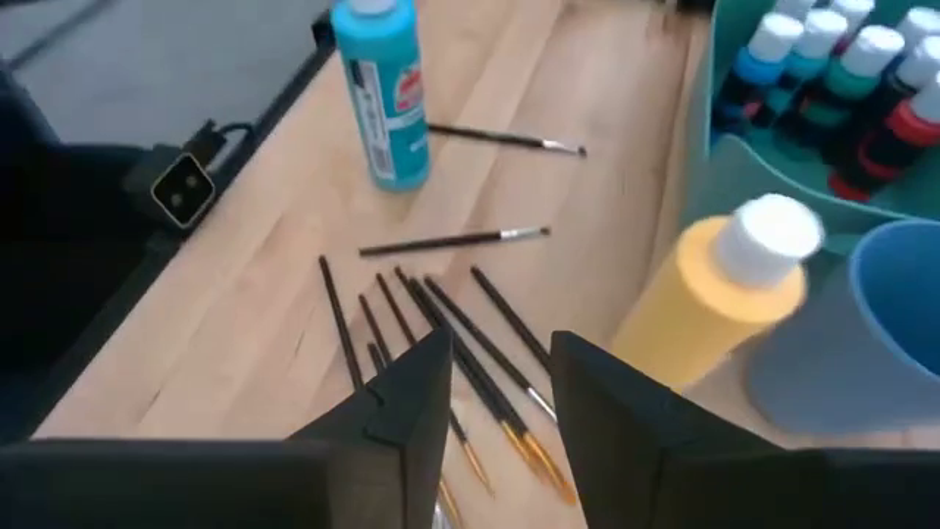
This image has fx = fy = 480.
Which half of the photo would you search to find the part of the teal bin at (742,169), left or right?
right
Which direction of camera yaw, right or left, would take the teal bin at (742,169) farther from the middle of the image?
left
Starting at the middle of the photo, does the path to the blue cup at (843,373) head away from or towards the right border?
towards
